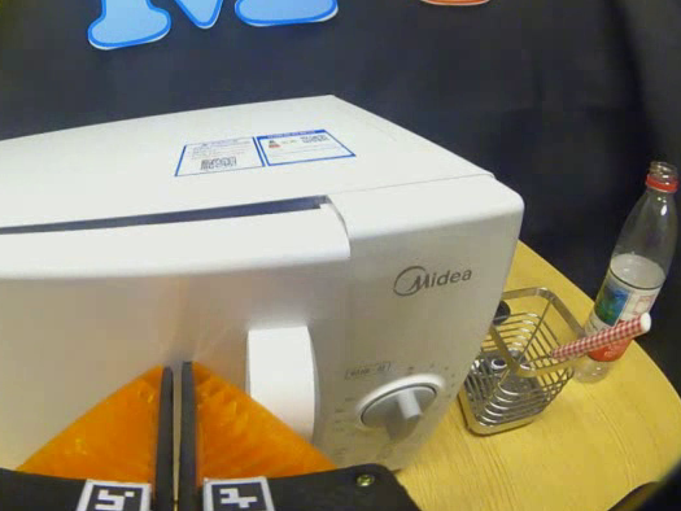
The camera sees the spot at pixel (507,288) at a depth of forty-seven centimetres.
The depth of the microwave door at (39,328) is twelve centimetres.
The picture puts the spot at pixel (112,53) at a depth of forty-five centimetres.
Between the spot at pixel (12,388) and the spot at pixel (70,291), the greater distance from the camera belongs to the spot at pixel (12,388).
By my estimate, the spot at pixel (23,477) is six centimetres from the camera.
Out of the spot at pixel (366,79) and the spot at pixel (420,262), closest to the camera is the spot at pixel (420,262).
As the crow flies, the spot at pixel (70,291) to the microwave door at (39,328) is three centimetres.
